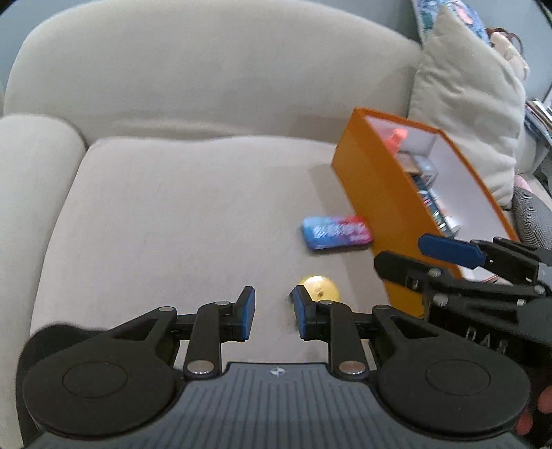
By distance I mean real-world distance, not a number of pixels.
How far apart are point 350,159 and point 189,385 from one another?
0.402m

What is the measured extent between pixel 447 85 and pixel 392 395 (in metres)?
0.598

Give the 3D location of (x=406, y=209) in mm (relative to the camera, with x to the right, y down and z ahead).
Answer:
(162, -24, 290)

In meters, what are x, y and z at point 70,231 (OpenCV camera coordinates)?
(-0.282, 0.003, 0.273)

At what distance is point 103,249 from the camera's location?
10.68 inches

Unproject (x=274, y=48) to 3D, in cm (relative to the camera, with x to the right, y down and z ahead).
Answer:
(-0.2, -33.6, 39.7)

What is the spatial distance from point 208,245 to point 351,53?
466mm

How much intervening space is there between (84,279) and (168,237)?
0.123 metres

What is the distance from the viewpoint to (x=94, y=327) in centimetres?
21.6

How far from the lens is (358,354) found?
0.211 feet

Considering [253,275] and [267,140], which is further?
[267,140]

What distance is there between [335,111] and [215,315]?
1.679ft

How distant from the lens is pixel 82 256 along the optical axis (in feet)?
0.846

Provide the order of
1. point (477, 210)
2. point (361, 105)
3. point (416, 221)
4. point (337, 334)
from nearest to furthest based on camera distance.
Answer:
1. point (337, 334)
2. point (416, 221)
3. point (477, 210)
4. point (361, 105)

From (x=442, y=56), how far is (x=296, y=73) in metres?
0.330

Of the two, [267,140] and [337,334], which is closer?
[337,334]

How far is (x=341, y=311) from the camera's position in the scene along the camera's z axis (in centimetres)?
9.2

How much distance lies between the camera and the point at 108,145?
0.380m

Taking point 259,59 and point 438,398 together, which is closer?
point 438,398

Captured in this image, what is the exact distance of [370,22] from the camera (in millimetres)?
414

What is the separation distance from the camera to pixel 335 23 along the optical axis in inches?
15.36

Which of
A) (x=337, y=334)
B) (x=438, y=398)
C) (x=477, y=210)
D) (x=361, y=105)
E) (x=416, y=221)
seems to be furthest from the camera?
(x=361, y=105)

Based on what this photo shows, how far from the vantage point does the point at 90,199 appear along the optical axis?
0.307 meters
